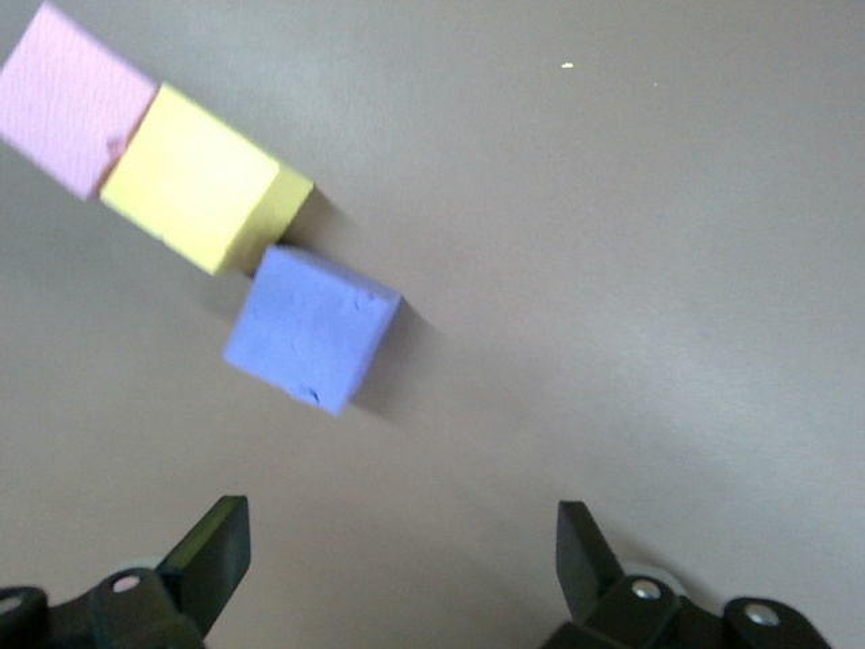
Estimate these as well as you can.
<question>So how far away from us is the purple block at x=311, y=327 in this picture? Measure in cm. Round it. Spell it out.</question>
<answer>twenty-five centimetres</answer>
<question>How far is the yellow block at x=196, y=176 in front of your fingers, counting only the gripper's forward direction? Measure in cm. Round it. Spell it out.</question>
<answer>eight centimetres</answer>
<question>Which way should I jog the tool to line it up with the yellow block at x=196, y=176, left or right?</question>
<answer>left</answer>
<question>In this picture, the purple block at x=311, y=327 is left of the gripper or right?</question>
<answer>left</answer>
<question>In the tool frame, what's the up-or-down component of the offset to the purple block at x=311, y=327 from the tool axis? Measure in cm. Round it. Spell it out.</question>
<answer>up: six centimetres</answer>
